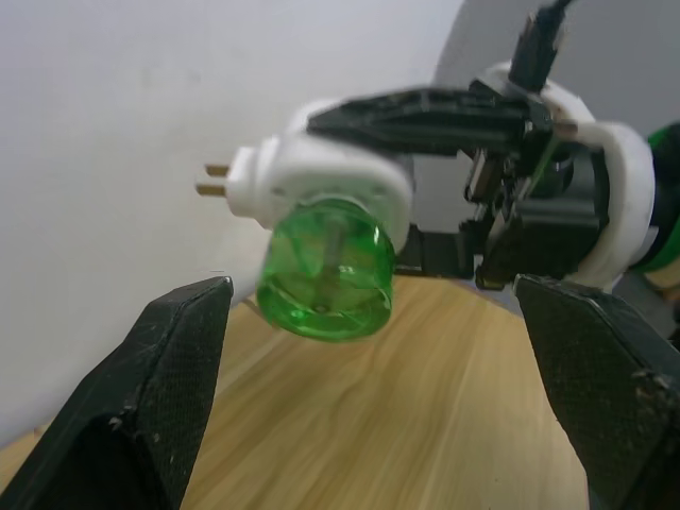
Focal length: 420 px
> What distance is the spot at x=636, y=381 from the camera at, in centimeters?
6.2 centimeters
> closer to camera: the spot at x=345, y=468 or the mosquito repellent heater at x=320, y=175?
The mosquito repellent heater at x=320, y=175
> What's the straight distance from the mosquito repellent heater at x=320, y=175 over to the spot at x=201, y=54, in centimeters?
15.6 centimeters
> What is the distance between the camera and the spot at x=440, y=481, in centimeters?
25.3 centimeters
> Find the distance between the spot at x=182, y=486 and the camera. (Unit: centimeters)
6.9 centimeters
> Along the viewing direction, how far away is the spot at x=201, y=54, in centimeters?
24.1 centimeters
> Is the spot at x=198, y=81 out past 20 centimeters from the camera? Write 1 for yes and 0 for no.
1
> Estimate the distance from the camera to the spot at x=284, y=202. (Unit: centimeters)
14.4 centimeters
